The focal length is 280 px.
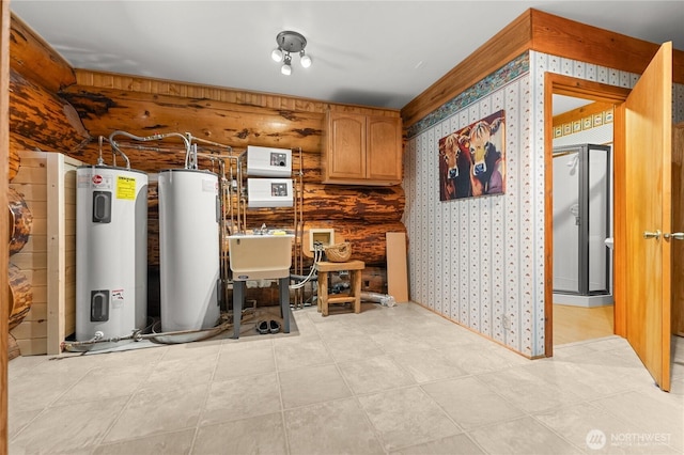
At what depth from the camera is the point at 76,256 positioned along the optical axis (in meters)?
2.41

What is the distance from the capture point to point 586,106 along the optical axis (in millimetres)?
3797

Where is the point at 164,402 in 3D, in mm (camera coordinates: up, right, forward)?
(-1012, -1031, 1642)

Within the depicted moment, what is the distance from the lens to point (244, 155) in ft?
11.4

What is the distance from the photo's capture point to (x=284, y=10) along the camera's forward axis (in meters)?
2.09

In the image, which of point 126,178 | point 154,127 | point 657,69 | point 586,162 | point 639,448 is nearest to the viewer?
point 639,448

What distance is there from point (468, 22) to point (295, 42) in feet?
4.59

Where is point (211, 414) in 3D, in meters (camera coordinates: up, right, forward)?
(-1.01, -0.70, 1.52)

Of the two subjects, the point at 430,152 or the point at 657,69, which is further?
the point at 430,152

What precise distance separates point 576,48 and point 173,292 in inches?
156

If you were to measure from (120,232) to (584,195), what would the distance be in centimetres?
547

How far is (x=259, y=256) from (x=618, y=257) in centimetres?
324

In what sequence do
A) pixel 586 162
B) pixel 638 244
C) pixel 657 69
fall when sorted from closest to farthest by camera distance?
pixel 657 69, pixel 638 244, pixel 586 162

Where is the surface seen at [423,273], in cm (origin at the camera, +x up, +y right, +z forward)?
(-59, 105, 362)

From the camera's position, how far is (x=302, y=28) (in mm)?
2271

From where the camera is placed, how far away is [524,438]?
52.1 inches

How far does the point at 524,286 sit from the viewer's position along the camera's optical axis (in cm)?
221

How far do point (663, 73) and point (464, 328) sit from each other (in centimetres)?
233

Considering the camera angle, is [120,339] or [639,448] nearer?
[639,448]

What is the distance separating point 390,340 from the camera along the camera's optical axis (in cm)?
253

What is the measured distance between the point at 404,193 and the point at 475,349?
2311 millimetres

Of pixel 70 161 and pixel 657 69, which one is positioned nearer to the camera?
pixel 657 69

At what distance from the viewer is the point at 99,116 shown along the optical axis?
9.73ft
